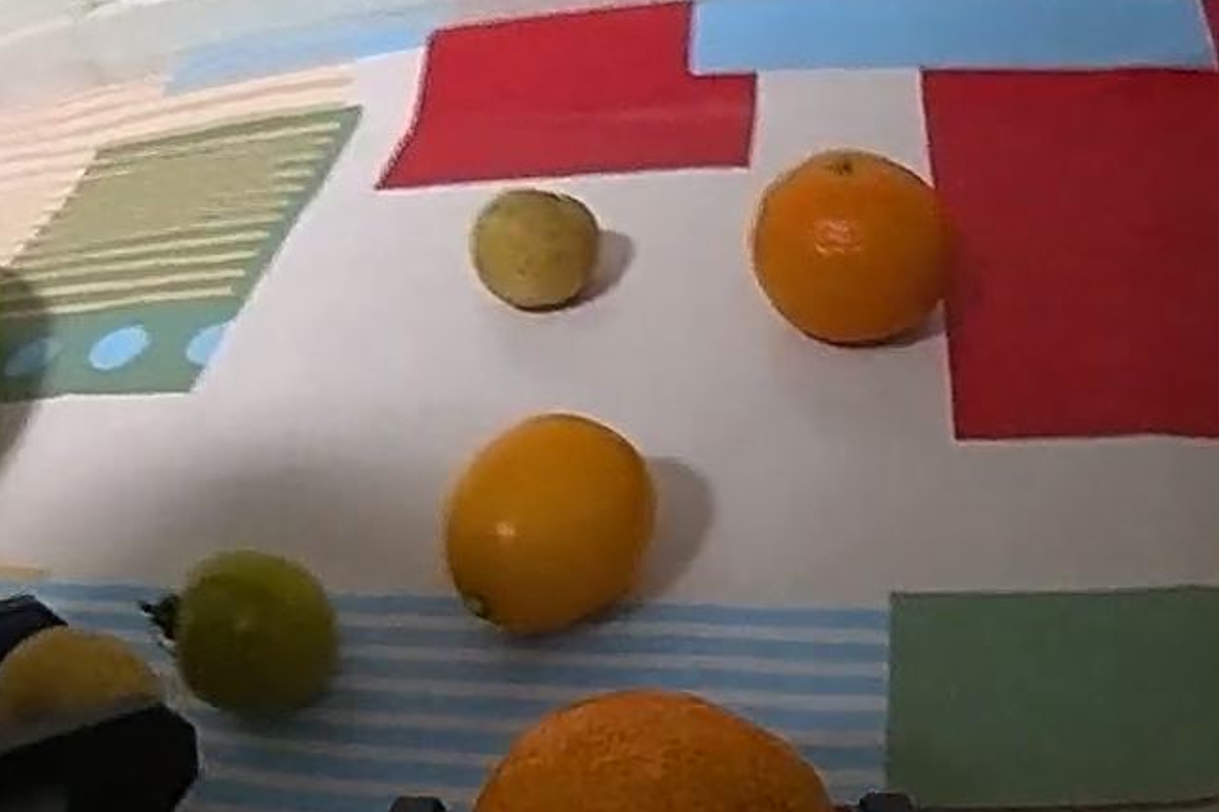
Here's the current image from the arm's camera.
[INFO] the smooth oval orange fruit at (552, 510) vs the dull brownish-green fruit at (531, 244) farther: dull brownish-green fruit
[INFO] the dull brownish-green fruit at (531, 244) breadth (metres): 0.028
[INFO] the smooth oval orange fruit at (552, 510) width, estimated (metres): 0.036
